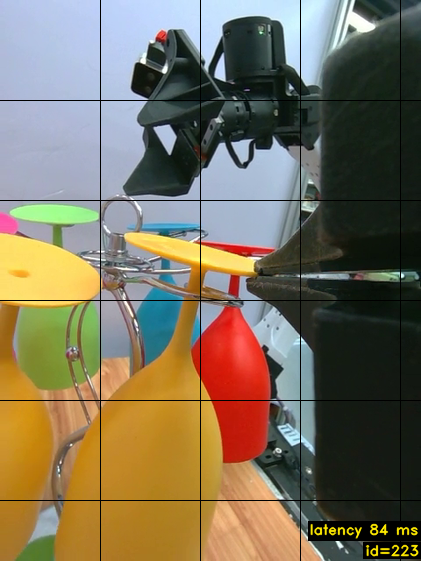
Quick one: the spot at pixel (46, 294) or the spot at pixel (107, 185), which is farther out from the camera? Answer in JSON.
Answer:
{"result": "spot at pixel (107, 185)"}
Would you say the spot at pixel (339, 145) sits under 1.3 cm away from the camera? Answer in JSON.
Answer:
{"result": false}
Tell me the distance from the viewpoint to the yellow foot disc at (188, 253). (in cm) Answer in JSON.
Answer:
{"result_cm": 14.7}
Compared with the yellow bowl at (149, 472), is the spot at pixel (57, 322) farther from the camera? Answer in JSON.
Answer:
{"result": true}
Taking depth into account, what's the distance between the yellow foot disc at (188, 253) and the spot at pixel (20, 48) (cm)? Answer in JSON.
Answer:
{"result_cm": 61.4}
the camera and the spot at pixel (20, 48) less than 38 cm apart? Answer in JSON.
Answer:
{"result": false}
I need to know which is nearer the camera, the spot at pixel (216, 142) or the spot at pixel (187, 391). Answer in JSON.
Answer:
{"result": "spot at pixel (187, 391)"}
